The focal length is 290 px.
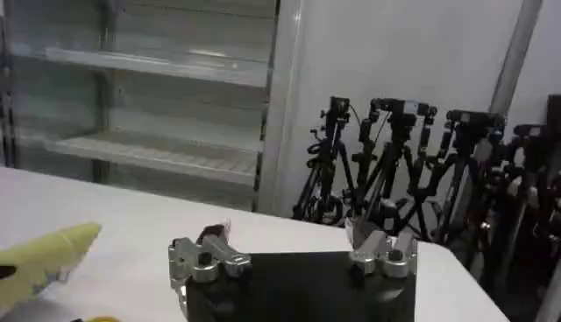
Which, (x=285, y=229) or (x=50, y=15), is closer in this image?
(x=285, y=229)

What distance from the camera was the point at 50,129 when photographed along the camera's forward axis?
3.986ft

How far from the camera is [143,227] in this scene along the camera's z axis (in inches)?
20.56

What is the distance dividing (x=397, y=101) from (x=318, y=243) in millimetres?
796

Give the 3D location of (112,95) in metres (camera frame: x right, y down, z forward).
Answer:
(-0.886, -0.366, 1.489)

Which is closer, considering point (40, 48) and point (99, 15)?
point (40, 48)

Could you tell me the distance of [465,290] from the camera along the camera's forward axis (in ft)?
1.532

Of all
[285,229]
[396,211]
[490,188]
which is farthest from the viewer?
[396,211]

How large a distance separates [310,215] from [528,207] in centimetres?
82.7

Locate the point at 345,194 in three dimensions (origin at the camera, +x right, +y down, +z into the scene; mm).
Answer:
(254, 115, 1195)

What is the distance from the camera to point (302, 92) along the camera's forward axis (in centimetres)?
152.1

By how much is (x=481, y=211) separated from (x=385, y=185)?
0.353m

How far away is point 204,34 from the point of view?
4.559 feet

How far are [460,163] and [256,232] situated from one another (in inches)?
38.05

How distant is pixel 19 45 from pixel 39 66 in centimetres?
9.3

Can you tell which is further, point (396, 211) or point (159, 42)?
point (159, 42)

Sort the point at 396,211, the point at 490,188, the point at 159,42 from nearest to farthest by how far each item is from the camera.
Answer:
1. the point at 490,188
2. the point at 396,211
3. the point at 159,42

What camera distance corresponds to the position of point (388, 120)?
1184mm

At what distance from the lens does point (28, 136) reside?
1130 mm

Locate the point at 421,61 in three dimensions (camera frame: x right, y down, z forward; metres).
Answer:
(0.698, -0.534, 1.467)

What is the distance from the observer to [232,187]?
1470 mm

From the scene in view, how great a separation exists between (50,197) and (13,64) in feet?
2.639

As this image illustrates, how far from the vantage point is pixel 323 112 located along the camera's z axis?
119.7 centimetres
